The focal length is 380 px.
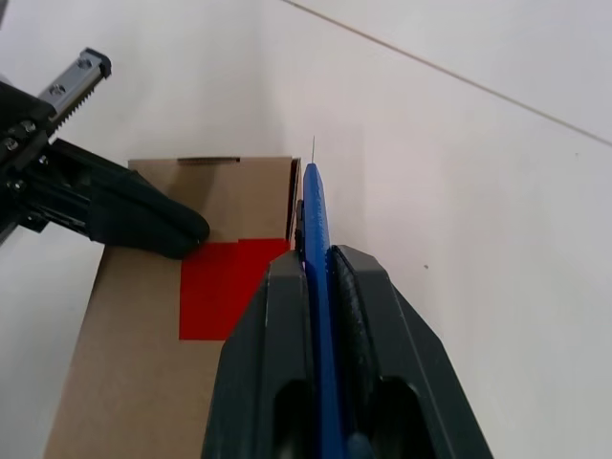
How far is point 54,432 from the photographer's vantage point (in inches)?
5.43

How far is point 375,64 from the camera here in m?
0.308

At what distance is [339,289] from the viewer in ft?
0.257

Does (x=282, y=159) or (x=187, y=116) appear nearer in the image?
(x=282, y=159)

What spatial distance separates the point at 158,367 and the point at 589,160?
0.284m

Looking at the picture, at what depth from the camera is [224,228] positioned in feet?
0.564

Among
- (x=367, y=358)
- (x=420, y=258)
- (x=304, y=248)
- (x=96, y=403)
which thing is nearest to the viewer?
(x=367, y=358)

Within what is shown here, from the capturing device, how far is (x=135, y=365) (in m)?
0.148

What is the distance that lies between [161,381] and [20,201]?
92 millimetres

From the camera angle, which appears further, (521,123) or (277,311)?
(521,123)

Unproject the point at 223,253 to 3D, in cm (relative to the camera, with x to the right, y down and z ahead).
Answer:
(-3.3, 1.3, 16.6)

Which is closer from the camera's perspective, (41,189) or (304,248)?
(304,248)

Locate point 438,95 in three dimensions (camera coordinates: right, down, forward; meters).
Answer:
(0.105, -0.098, 0.286)

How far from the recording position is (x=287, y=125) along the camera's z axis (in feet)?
0.950

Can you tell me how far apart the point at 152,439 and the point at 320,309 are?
10.3 cm

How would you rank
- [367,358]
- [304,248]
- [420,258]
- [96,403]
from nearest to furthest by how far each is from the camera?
[367,358], [304,248], [96,403], [420,258]

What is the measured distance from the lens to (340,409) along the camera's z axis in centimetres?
6.4

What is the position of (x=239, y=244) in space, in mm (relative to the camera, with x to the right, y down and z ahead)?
(-27, 9, 167)

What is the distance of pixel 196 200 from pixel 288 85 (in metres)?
0.167

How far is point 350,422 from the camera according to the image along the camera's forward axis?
6.4cm

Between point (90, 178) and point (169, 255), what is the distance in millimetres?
44

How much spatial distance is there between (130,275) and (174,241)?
0.093 ft

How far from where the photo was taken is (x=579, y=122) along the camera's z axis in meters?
0.262
